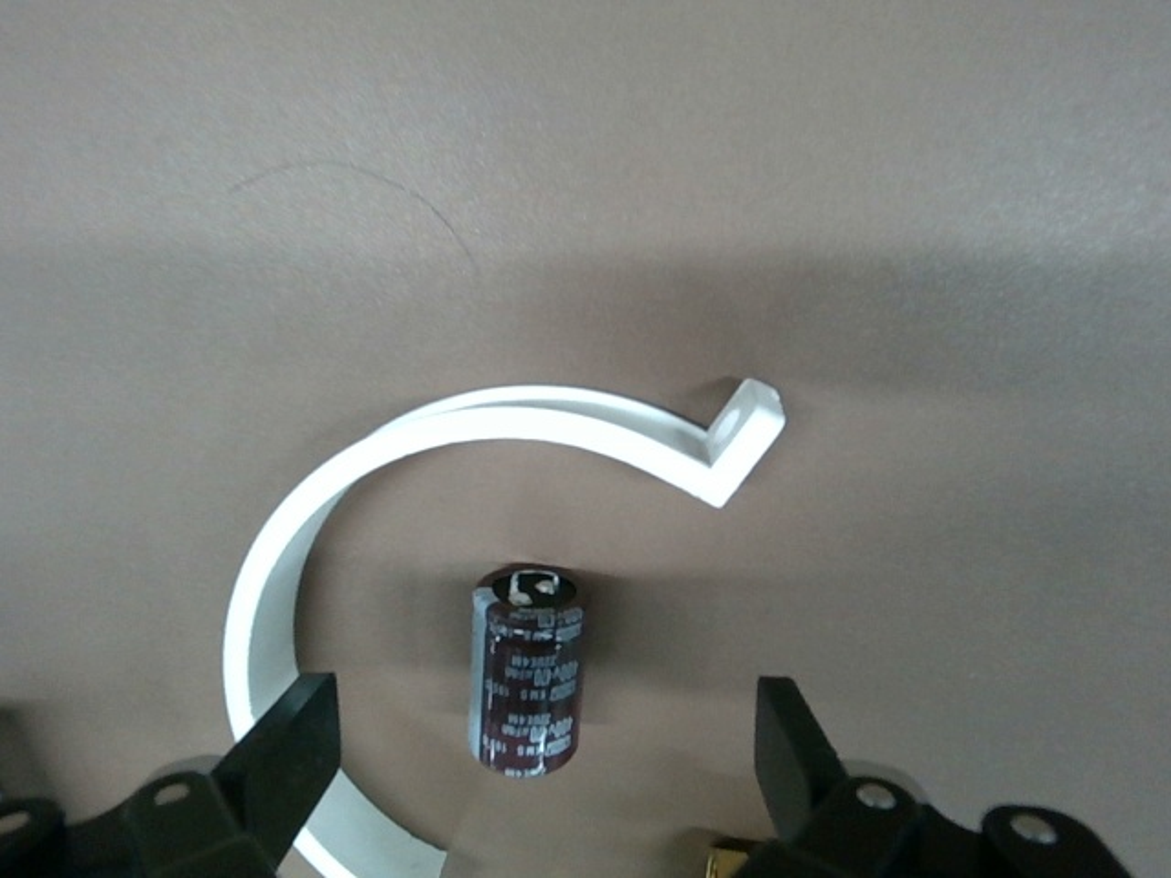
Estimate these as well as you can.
Q: Could you tell me the width of the capacitor in m? Just the number.
A: 0.028
Q: How long is the capacitor please in m? Just the number.
A: 0.052
Q: From the camera, how far is the capacitor in m? Just the number.
A: 0.170
